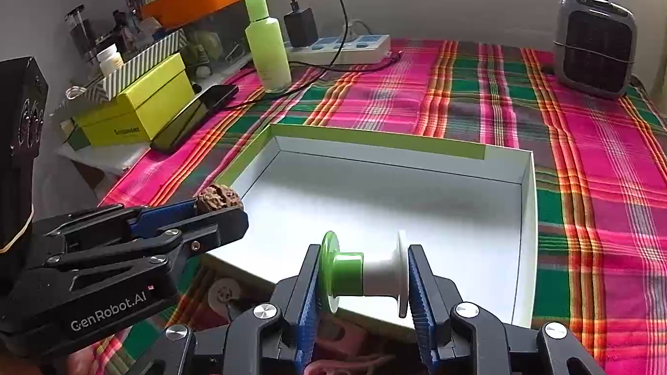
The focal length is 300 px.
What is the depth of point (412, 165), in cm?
25.2
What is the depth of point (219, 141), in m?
0.35
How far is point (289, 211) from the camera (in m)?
0.24
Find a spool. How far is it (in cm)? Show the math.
Position in the image: (343, 272)
Endpoints: (319, 270), (408, 274)
Size in the image = sqrt((408 - 319)**2 + (274 - 270)**2) = 89 px
True size ~ 3.0 cm
Depth = focal length * true size / size in the image = 300 * 3.0 / 89 = 10.1 cm
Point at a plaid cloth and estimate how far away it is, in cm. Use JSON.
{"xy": [611, 274], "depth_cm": 14.8}
